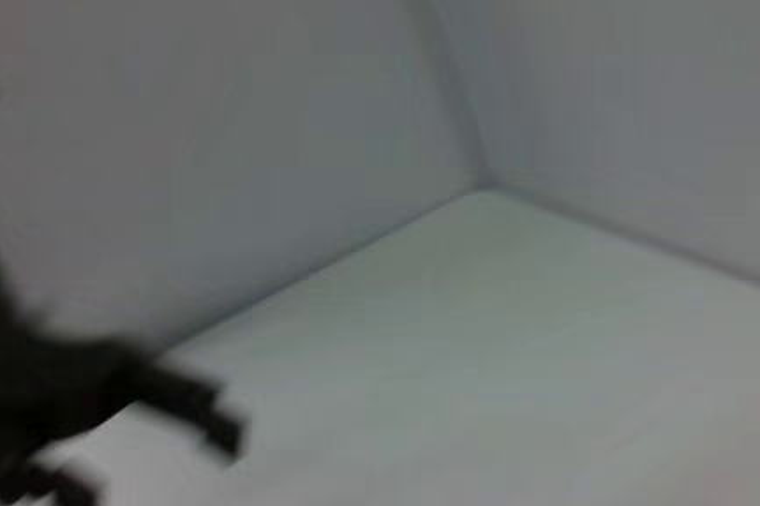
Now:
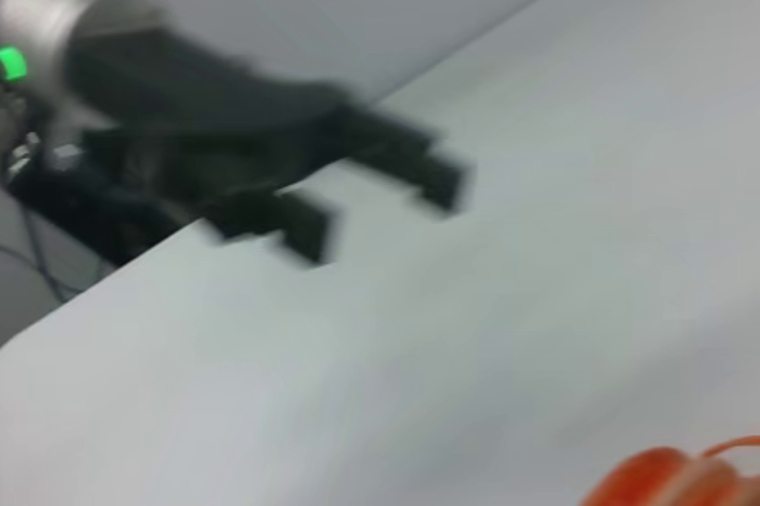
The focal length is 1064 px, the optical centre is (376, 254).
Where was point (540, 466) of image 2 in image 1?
out of view
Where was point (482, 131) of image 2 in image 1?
[331, 373]
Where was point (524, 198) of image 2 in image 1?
[368, 460]
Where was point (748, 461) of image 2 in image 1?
out of view
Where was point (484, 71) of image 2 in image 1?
[336, 304]
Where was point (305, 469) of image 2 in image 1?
out of view
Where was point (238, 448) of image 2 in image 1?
out of view
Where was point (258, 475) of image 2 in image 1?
out of view
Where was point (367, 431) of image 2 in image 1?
out of view
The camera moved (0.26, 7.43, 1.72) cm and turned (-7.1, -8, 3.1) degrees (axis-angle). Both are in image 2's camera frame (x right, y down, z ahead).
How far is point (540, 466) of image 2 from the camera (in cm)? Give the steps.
Same point in image 1: out of view, so can't triangulate
Depth ~ 44.0 cm
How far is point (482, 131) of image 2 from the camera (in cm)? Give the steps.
Same point in image 1: (331, 373)
Lens distortion: small
Corrected for the turn = (331, 373) rotated by (7.1, 8, -3.1) degrees = (483, 239)
Parallax in y = 239 - 131 = 108 px
Pixels from centre = 239 - 254 = -15 px
Depth = (focal length * move down - pixels from centre * move ahead) / parallax = (1064 * 7.43 - (-15) * 1.72) / 108 = (7905.52 - (-25.8)) / 108 = 7931.32 / 108 = 73.4 cm
